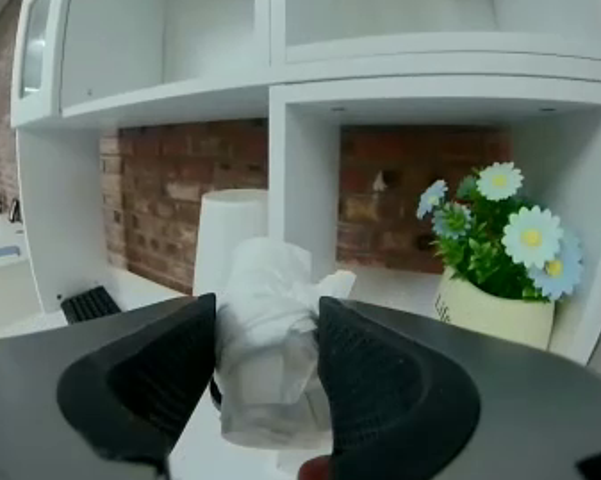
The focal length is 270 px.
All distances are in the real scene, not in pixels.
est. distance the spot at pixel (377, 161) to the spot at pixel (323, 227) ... 20.2 centimetres.
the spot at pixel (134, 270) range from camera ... 82.5 centimetres.
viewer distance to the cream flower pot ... 20.1 centimetres.
